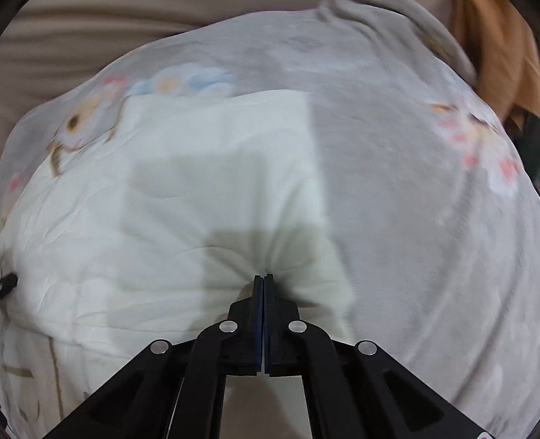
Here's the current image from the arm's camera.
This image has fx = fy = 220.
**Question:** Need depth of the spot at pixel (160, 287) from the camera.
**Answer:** About 11.9 centimetres

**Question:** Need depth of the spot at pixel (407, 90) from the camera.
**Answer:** About 23.8 centimetres

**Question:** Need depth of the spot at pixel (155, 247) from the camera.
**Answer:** About 12.7 centimetres

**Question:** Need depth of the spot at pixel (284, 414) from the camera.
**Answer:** About 9.7 centimetres

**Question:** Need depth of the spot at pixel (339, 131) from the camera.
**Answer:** About 20.0 centimetres

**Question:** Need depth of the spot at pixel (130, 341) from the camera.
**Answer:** About 10.3 centimetres

